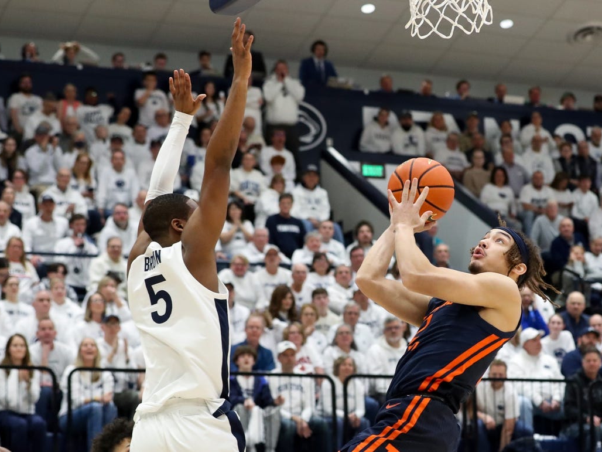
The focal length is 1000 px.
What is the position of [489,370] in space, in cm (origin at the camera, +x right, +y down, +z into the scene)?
(206, 158, 1091)

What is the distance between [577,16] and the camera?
60.6 ft

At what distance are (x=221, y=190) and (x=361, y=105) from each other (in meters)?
14.5

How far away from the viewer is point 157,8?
57.7 feet

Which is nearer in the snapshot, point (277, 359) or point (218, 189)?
point (218, 189)

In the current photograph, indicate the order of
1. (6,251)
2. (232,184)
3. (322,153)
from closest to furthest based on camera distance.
(6,251), (232,184), (322,153)

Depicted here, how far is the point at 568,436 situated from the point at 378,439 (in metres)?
6.73

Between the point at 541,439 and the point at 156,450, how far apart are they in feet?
22.9

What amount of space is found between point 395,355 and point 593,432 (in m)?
2.30

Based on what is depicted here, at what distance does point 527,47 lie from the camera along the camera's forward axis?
64.9 ft

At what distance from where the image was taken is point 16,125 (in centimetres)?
1539

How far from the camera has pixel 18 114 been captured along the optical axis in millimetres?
15457

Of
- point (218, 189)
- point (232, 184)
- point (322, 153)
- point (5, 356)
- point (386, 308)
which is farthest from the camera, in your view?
point (322, 153)

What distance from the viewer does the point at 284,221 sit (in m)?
14.3

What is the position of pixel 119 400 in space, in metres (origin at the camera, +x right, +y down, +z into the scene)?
(-1.71, 1.64, 9.44)

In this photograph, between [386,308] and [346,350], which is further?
[346,350]

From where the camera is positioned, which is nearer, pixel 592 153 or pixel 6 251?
pixel 6 251

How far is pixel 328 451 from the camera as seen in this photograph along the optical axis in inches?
388

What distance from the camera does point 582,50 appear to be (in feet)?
65.6

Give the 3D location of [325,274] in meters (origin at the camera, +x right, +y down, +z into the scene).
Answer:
(0.32, 0.63, 13.14)

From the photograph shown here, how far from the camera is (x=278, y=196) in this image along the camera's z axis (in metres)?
15.1

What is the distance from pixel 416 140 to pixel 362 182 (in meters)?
2.29

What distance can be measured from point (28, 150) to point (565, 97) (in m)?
11.0
